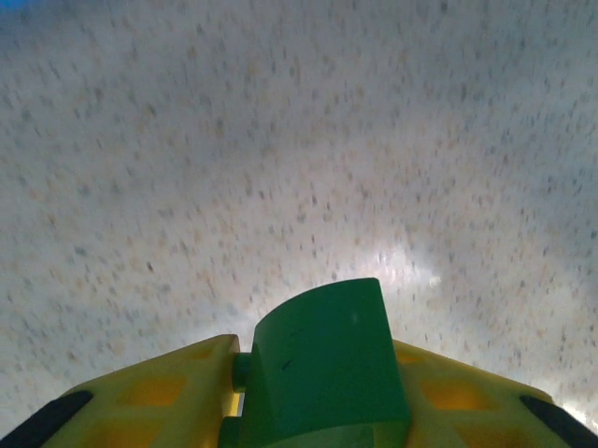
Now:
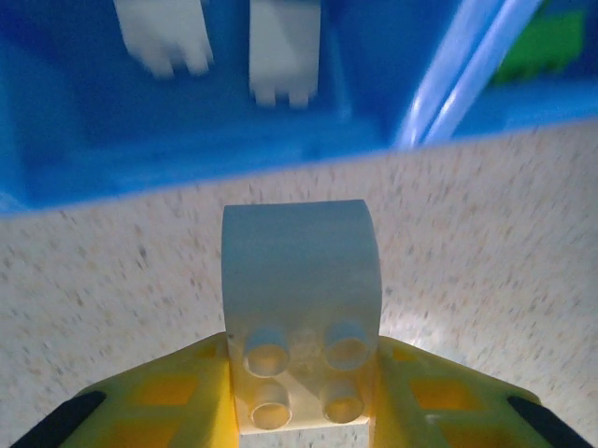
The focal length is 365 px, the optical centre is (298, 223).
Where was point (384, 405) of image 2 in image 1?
on the gripper
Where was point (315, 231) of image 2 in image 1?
moved
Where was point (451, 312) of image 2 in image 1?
[184, 254]
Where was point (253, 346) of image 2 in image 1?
moved
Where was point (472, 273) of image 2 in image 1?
[190, 197]
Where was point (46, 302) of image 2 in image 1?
out of view
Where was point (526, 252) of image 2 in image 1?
[259, 146]
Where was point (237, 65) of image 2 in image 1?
out of view
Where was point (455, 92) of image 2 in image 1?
out of view
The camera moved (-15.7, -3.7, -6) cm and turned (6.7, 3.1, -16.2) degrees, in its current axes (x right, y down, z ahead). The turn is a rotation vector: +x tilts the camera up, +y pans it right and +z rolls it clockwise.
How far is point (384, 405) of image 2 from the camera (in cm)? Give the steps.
Match in image 1: it moves with the camera, so can't triangulate
Depth by eye ≈ 6.4 cm
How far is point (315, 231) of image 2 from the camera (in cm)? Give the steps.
Match in image 1: it moved, so can't triangulate
Depth by eye ≈ 7.9 cm
